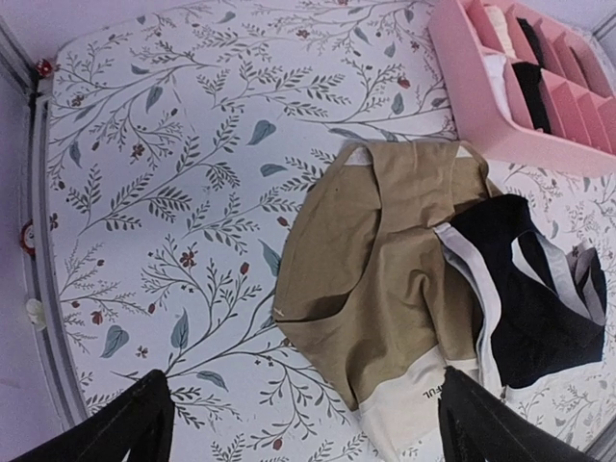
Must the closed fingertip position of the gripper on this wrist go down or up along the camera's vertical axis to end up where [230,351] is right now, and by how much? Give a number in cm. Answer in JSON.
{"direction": "down", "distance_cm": 4.8}

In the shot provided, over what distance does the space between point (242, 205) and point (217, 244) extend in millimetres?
40

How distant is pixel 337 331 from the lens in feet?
0.809

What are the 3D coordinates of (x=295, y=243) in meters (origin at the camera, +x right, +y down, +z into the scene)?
(-0.008, 0.015, 0.272)

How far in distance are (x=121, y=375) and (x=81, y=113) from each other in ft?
0.845

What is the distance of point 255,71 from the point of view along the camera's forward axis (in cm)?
30.9

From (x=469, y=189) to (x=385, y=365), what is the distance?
198mm

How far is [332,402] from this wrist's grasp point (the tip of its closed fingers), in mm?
180

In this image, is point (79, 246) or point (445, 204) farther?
point (445, 204)

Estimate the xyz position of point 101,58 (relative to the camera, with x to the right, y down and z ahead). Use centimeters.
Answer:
(-23.1, -19.0, 28.9)

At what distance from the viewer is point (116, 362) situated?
0.226m

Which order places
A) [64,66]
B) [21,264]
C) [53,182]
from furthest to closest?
[64,66]
[53,182]
[21,264]

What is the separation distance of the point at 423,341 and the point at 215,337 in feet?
0.583

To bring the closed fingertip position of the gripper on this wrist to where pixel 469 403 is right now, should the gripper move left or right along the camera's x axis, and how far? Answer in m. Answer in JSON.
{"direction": "right", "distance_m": 0.045}

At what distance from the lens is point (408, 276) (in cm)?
27.8

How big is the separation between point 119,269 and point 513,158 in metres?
0.414

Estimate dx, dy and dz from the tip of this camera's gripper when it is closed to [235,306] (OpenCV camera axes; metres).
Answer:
(-0.056, 0.012, 0.160)

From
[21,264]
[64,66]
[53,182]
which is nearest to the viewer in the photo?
[21,264]

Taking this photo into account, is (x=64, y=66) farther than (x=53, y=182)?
Yes

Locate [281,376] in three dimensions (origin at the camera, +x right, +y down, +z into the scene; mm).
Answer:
(-19, 121, 245)

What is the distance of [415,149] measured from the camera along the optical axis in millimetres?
307

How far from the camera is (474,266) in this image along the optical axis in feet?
0.785

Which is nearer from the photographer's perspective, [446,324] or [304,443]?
[304,443]

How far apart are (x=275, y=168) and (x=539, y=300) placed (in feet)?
0.910

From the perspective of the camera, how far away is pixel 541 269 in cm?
28.1

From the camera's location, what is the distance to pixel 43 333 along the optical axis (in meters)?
0.221

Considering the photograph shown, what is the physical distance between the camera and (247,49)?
31.5 centimetres
